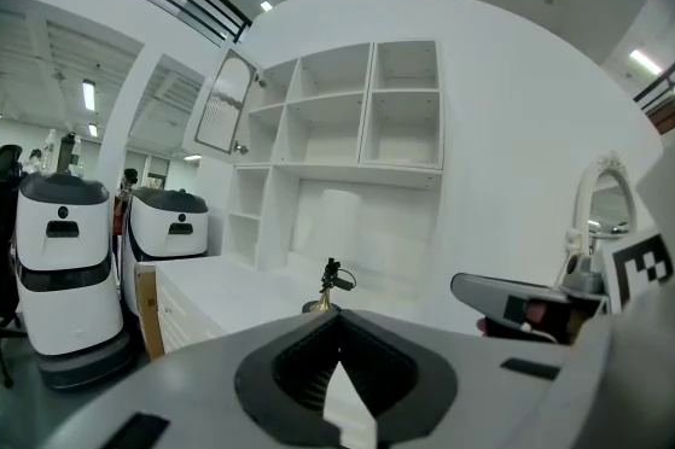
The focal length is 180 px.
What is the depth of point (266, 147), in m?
1.092
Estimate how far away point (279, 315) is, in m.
0.498
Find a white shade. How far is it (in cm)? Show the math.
Location: (333, 235)
Opposite edges: (329, 256), (342, 190)
Size in pixels = √((342 − 329)² + (256 − 190)²) = 67 px
Real size ≈ 17.2 cm
Depth = focal length × real size ÷ size in pixels = 180 × 17.2 ÷ 67 = 46.2 cm
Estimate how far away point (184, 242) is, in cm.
102.4
